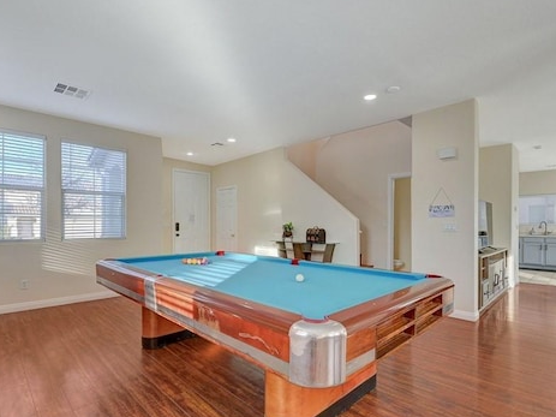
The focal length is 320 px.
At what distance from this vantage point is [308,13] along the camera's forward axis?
7.45ft

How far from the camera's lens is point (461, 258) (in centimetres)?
373

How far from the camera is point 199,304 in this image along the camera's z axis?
1.50 meters

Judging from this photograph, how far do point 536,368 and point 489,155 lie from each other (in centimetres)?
446

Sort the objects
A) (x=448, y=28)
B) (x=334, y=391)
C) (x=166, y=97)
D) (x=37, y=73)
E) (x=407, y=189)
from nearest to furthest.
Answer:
(x=334, y=391) < (x=448, y=28) < (x=37, y=73) < (x=166, y=97) < (x=407, y=189)

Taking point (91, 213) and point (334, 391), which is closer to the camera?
point (334, 391)

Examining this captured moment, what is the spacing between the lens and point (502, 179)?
5.62 metres

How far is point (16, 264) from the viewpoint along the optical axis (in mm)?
3898

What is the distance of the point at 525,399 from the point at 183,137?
204 inches

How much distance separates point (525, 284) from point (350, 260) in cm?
344

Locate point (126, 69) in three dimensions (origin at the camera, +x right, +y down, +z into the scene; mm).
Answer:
(-1411, -1287, 3011)

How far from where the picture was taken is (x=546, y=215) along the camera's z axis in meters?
8.18

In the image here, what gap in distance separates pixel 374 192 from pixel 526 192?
4956mm

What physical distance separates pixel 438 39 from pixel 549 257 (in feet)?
24.4

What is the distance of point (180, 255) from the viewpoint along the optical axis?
11.4 feet

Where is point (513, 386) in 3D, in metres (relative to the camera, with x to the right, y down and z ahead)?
(1.60, 1.21, 2.13)

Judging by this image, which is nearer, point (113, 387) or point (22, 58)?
point (113, 387)

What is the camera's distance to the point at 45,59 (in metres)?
2.83

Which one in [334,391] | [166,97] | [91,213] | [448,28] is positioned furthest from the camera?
[91,213]

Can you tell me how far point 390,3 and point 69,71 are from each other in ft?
9.38

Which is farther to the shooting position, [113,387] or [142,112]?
[142,112]

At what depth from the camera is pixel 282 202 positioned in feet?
20.2

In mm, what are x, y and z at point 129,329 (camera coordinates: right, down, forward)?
(-1541, 1258, 3197)
